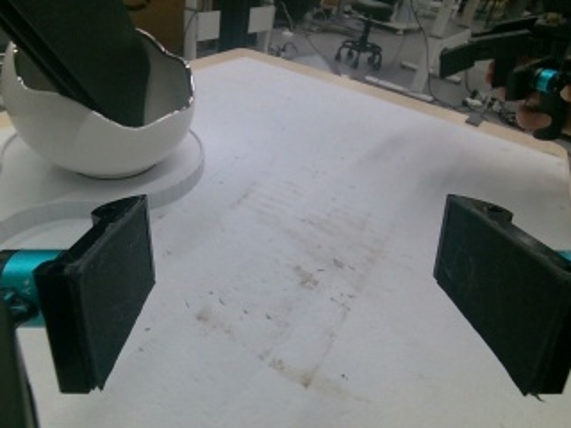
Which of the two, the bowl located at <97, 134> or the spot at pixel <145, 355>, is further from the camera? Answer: The bowl located at <97, 134> lies farther out.
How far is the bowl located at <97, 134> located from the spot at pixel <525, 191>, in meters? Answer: approx 0.426 m
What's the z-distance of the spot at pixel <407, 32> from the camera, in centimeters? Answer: It's about 381.5 cm away.
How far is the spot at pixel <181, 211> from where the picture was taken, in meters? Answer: Looks like 0.306 m.
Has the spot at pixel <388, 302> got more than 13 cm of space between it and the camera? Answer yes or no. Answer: Yes.
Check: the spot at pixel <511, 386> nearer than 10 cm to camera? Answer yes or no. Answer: No.
